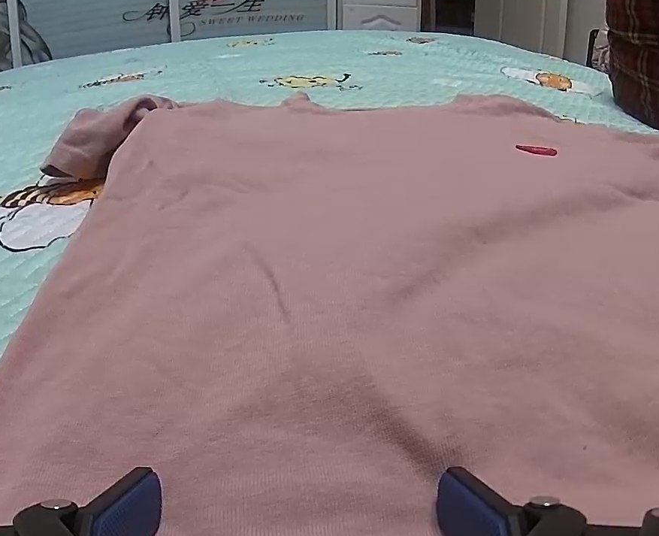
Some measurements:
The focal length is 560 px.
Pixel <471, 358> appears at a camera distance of 20 centimeters.
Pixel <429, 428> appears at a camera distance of 16 centimeters.
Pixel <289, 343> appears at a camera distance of 20 centimeters.
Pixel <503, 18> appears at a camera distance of 288 centimeters.
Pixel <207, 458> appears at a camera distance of 15 centimeters.
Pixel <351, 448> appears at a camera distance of 16 centimeters.
